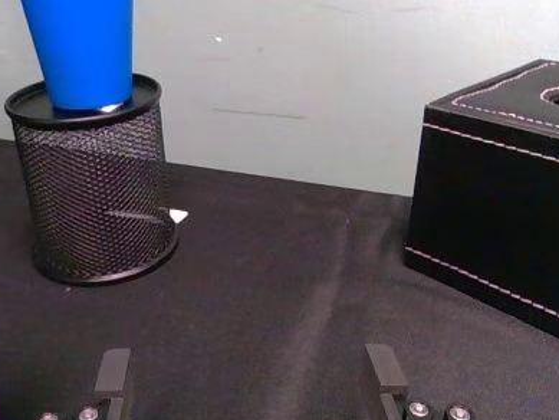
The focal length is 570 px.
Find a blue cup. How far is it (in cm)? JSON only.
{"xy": [75, 17], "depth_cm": 26.7}
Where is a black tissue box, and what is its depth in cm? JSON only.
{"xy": [552, 199], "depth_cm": 24.4}
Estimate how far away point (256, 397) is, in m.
0.24
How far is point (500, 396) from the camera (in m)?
0.23
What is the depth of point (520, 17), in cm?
54.7
